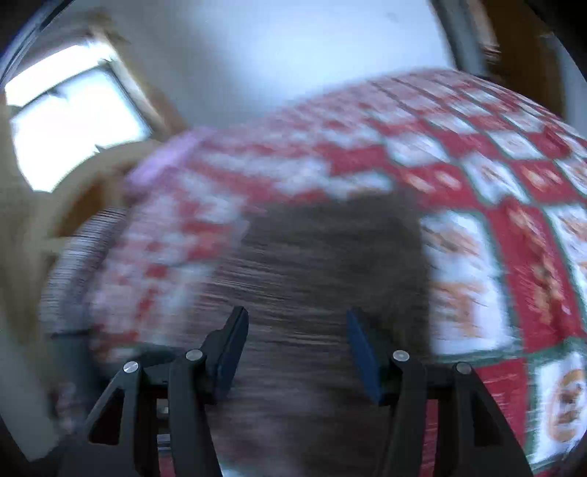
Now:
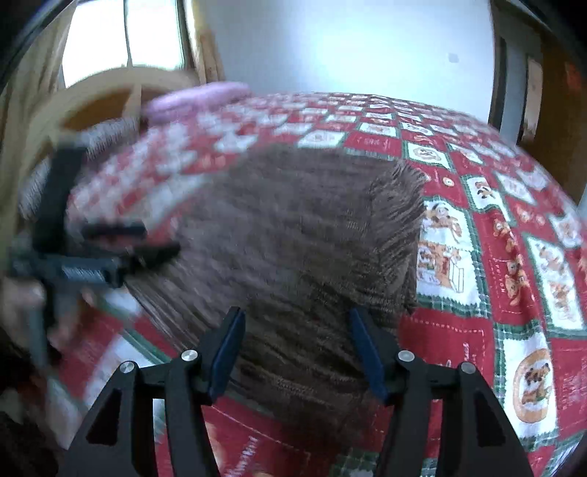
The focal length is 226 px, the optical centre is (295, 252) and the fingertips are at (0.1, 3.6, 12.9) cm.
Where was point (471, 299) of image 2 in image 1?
[500, 341]
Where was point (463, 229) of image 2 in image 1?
[480, 244]
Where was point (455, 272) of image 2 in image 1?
[479, 313]
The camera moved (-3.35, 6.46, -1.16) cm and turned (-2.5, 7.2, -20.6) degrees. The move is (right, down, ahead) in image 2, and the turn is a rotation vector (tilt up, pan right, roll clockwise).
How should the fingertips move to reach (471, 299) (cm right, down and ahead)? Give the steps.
In image 1: (500, 341)
Lens distortion: too large to triangulate
Estimated depth ≈ 12.9 cm
Right of the camera ≈ 13.3 cm
Down from the camera ≈ 3.6 cm
From the fingertips = (right, down, depth) - fingertips = (13.3, 3.6, 12.9) - (0.1, 3.6, 12.9) = (13.2, 0.0, 0.0) cm
Would the fingertips close on that exact spot? no
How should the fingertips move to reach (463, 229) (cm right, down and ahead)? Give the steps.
In image 1: (480, 244)
Lens distortion: too large to triangulate
Estimated depth ≈ 18.2 cm
Right of the camera ≈ 17.2 cm
Down from the camera ≈ -2.4 cm
From the fingertips = (right, down, depth) - fingertips = (17.2, -2.4, 18.2) - (0.1, 3.6, 12.9) = (17.1, -6.0, 5.3) cm
Would the fingertips close on that exact spot? no
